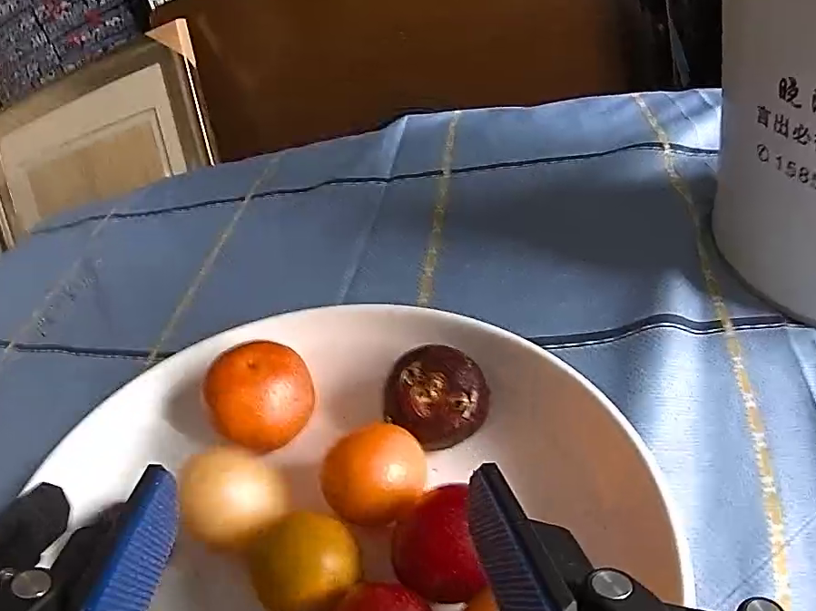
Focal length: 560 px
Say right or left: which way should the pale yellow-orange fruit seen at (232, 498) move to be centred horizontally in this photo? right
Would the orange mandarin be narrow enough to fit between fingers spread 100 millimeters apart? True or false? true
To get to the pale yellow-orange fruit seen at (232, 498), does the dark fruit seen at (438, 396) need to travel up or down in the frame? down
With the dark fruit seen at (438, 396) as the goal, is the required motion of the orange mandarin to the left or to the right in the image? right
